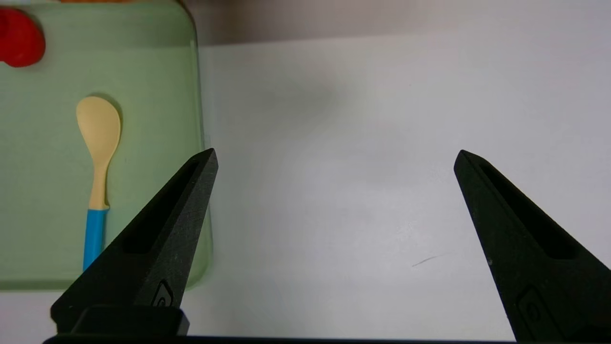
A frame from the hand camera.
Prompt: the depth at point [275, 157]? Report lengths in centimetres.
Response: It's about 28.6 cm away.

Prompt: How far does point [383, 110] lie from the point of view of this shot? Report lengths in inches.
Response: Approximately 10.9 in.

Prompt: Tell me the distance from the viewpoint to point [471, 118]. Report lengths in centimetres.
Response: I'd say 27.2 cm.

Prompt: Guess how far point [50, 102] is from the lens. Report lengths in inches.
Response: Depth: 11.4 in.

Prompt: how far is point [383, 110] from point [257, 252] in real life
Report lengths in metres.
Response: Best guess: 0.176 m.

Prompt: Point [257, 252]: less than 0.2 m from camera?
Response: no

